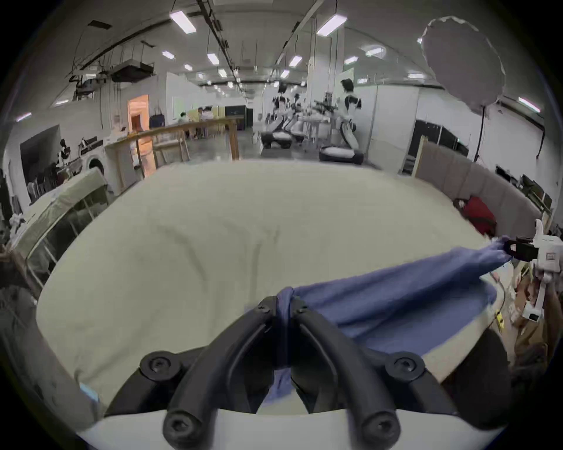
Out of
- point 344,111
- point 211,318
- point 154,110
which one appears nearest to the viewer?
point 211,318

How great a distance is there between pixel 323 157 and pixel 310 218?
237.8 centimetres

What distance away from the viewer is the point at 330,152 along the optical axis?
233.3 cm

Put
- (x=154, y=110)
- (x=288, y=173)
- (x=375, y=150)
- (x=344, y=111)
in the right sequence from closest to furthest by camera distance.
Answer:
1. (x=288, y=173)
2. (x=344, y=111)
3. (x=375, y=150)
4. (x=154, y=110)

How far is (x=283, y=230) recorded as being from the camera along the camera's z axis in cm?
37.8

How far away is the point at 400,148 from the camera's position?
7.235 feet

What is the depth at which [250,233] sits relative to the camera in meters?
0.366

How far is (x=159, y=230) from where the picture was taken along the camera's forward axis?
358 millimetres

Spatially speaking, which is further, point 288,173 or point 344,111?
point 344,111

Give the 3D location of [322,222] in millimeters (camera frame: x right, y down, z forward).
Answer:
(101, -8, 410)

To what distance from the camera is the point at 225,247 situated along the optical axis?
1.062 feet

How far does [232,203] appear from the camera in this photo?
474 mm

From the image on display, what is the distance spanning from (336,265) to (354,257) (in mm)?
50

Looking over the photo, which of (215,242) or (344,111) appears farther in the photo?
(344,111)

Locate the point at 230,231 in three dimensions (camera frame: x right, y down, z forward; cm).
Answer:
(-11.7, 1.3, 36.7)

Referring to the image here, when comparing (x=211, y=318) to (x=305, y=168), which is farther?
(x=305, y=168)

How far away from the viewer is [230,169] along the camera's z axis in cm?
74.2

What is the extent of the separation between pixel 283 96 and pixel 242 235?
12.249 ft

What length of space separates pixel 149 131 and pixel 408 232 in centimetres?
219.6

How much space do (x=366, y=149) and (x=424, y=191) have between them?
9.323 ft

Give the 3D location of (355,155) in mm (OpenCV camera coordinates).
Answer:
(1149, -1103, 2290)

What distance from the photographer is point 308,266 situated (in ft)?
0.964

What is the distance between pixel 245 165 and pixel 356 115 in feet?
11.804
